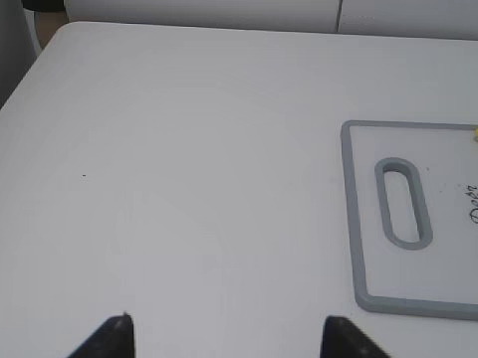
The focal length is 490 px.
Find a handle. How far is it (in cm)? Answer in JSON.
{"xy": [390, 164], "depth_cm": 48.0}
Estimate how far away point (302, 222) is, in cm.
44.3
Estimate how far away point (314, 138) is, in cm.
51.6
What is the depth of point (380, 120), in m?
0.531
